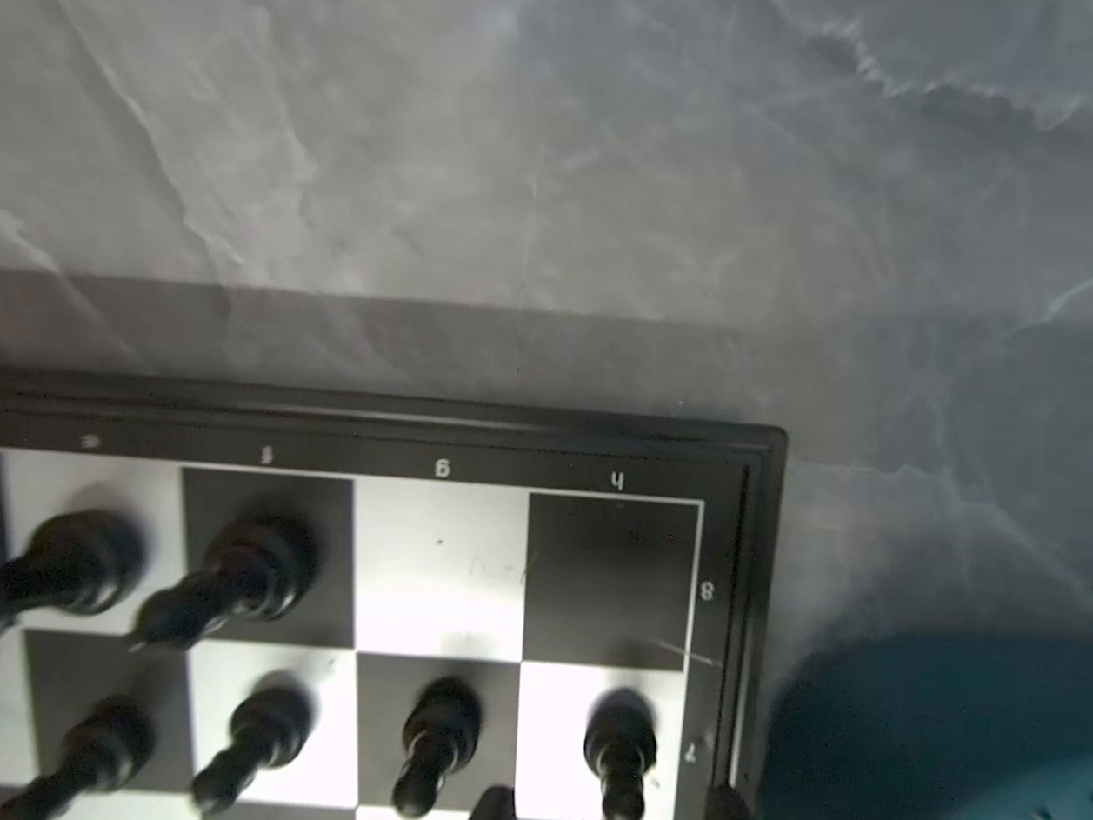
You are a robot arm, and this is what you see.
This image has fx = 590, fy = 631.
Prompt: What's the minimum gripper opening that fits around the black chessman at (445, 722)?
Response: 1.4 cm

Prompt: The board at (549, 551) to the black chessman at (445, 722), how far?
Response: 4.0 cm

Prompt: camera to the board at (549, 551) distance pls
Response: 12.2 cm

